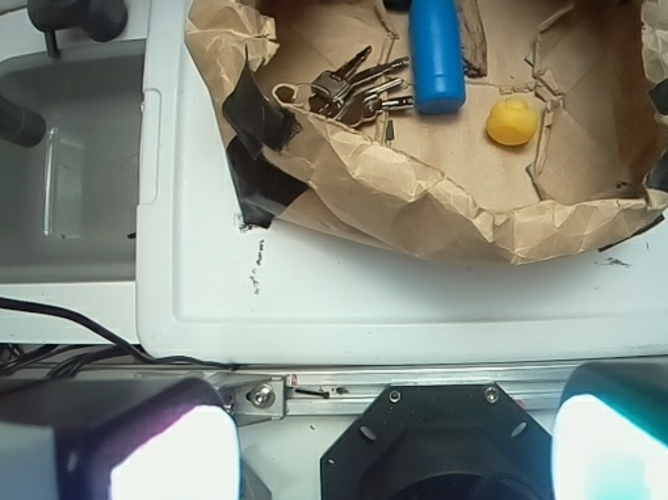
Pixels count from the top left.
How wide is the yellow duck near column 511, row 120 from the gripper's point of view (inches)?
1.4 in
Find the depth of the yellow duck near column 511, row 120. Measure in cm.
27.7 cm
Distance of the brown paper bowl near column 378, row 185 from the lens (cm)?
18.2 cm
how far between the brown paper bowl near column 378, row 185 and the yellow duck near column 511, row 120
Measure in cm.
13.9 cm
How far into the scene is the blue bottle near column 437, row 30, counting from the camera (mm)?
272 mm
